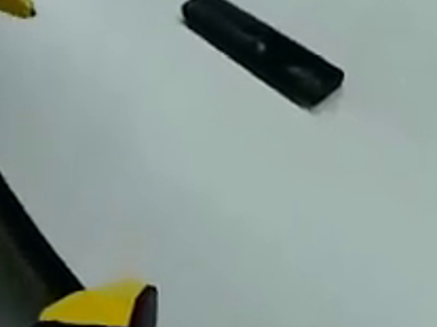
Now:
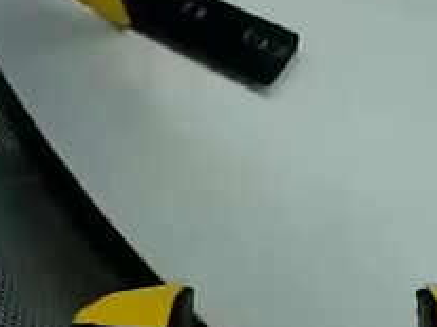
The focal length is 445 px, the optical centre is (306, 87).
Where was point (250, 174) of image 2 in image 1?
[223, 256]
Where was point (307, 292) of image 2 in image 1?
out of view
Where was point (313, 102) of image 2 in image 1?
[281, 189]
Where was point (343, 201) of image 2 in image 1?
[311, 280]
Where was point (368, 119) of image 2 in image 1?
[333, 204]
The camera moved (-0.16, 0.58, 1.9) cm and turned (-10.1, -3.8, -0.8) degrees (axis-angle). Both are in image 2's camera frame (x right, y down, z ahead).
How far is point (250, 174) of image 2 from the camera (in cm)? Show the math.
Match in image 1: (223, 256)
Lens distortion: too large to triangulate
Depth by eye: about 22.0 cm
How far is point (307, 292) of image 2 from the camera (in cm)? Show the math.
Match in image 1: out of view, so can't triangulate
Depth by eye: about 18.7 cm
